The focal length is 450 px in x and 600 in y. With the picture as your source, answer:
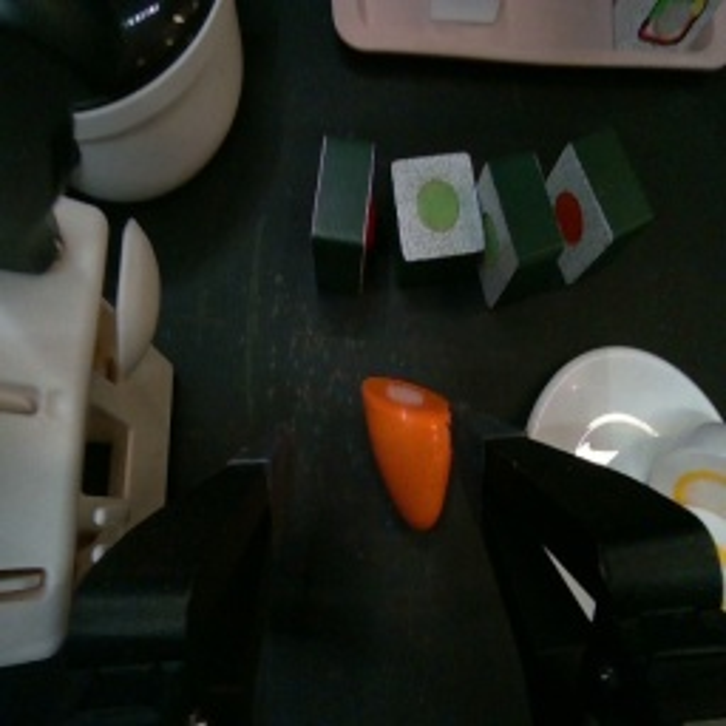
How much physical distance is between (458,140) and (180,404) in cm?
17.9

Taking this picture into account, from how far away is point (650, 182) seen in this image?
0.802ft

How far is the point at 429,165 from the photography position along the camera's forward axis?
21.1 centimetres

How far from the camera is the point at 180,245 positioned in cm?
22.4

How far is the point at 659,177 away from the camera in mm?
245

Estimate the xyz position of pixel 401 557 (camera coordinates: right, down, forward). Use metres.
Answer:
(0.017, 0.064, 0.200)

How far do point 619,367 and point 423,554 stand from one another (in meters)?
0.115

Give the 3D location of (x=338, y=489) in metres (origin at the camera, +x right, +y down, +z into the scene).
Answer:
(-0.012, 0.042, 0.204)

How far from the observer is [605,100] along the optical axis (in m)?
0.255

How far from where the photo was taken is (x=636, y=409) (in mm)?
211

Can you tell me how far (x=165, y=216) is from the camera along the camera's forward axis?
227 millimetres

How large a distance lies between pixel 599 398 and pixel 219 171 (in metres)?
0.210

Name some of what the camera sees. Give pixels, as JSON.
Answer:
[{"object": "pale knife holder", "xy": [80, 426]}, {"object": "dark bench", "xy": [285, 341]}, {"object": "carrot", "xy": [412, 449]}, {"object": "white plate", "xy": [639, 426]}]

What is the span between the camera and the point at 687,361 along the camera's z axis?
0.223m
